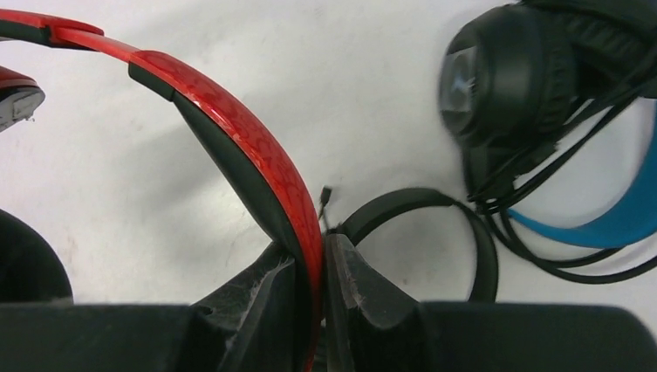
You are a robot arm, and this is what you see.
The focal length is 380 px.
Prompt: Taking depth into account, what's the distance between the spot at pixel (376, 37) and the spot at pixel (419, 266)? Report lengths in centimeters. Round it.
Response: 20 cm.

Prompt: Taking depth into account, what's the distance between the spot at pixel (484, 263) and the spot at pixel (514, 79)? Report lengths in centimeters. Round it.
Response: 13 cm.

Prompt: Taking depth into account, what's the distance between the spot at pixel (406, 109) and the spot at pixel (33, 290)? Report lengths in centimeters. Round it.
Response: 27 cm.

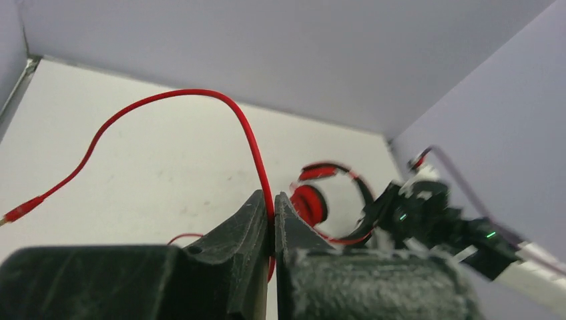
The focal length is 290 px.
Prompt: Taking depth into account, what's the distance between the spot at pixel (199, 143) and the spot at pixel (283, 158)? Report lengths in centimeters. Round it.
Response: 24 cm.

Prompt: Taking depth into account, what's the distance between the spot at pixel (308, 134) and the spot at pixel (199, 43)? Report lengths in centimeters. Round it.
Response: 43 cm.

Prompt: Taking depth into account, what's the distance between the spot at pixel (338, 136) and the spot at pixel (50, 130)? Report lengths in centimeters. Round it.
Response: 80 cm.

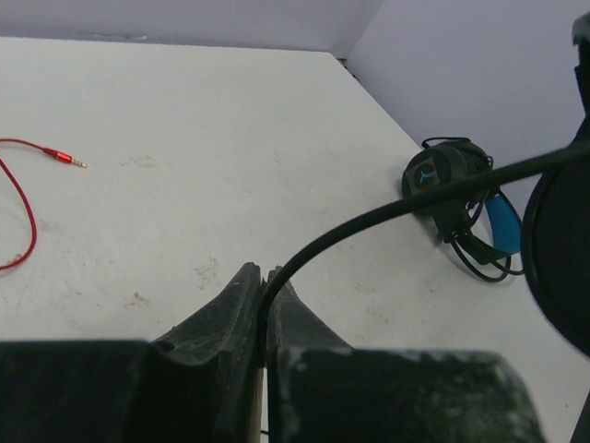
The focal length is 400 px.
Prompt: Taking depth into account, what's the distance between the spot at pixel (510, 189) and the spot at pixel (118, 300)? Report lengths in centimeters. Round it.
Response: 66 cm.

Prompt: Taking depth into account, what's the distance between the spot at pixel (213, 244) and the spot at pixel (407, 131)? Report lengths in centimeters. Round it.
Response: 57 cm.

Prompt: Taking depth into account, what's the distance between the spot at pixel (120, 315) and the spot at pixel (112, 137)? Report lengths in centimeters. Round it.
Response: 20 cm.

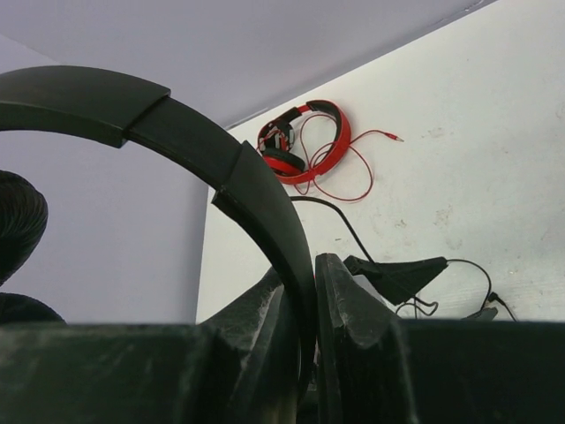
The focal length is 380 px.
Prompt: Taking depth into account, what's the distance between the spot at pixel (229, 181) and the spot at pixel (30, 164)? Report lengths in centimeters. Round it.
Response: 81 cm.

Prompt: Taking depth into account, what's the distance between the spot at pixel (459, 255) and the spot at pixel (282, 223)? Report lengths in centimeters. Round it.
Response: 50 cm.

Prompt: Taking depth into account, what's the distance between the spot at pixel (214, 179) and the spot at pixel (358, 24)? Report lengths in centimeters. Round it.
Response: 70 cm.

